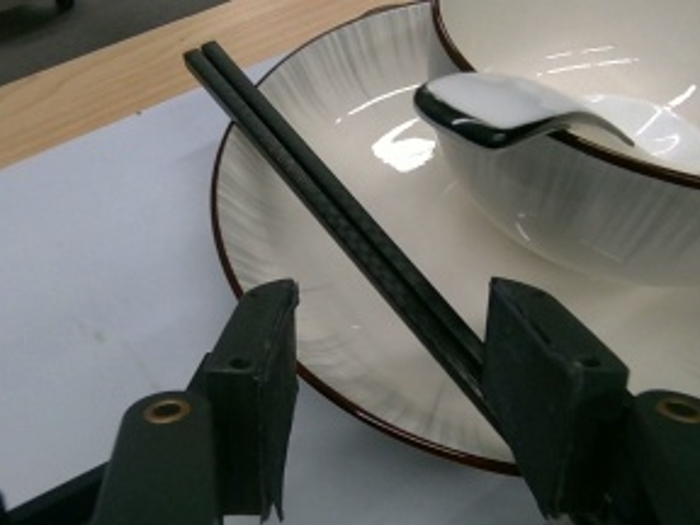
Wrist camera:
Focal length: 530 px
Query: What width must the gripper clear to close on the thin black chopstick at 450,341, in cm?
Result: 1.0
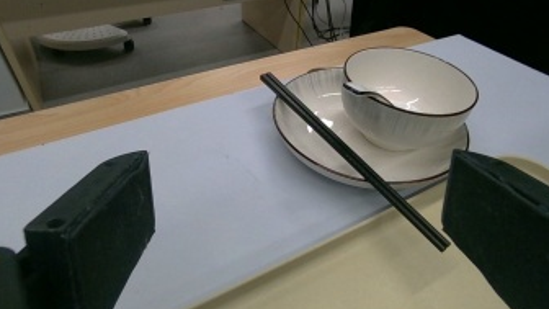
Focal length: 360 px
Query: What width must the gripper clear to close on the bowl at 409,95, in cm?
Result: 11.2
